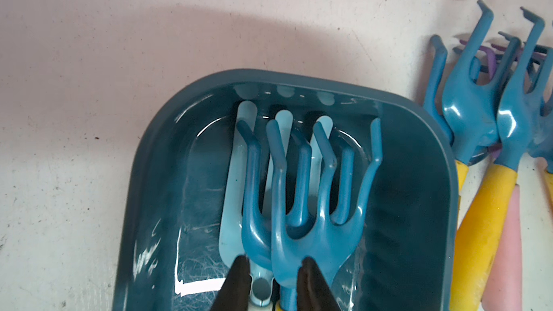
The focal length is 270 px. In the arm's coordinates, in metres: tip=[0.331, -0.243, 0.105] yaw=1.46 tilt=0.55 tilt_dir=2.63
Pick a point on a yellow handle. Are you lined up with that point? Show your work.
Yellow handle: pixel (478, 235)
Where the gripper would land: (246, 216)
Error right in the picture ≈ 0.157 m
Error up in the picture ≈ -0.019 m
Picture right, in the arm's axes = (cos(yaw), sin(yaw)) = (cos(1.46), sin(1.46)) = (0.111, 0.994)
Picture up, in the arm's axes = (-sin(yaw), cos(yaw)) = (-0.994, 0.111)
Move = error right · picture right + error up · picture up = 0.157 · (0.111, 0.994) + (-0.019) · (-0.994, 0.111) = (0.036, 0.154) m
Target = tip + move = (0.331, -0.243) + (0.036, 0.154) = (0.367, -0.089) m
Distance to move = √(0.036² + 0.154²) = 0.158 m
Lined up (within 0.02 m)? 0.158 ≥ 0.02, so no
